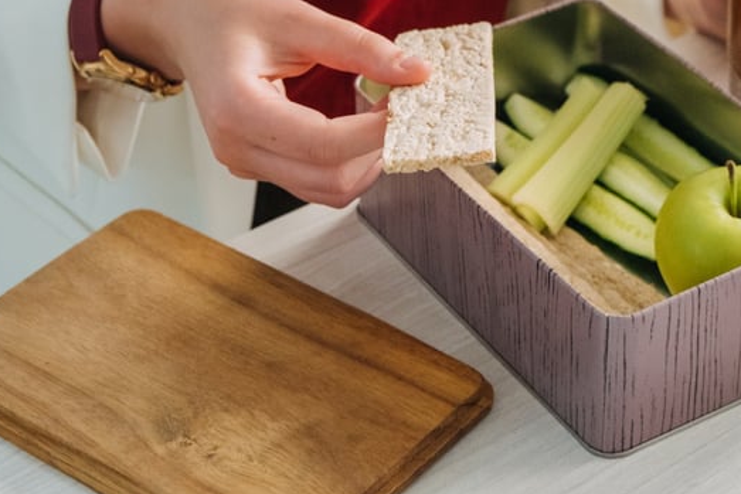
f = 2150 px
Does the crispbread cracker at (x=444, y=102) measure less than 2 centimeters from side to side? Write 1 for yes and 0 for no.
0
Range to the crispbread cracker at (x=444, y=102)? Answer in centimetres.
85.2 centimeters
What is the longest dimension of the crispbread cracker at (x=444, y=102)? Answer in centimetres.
6.0 centimeters
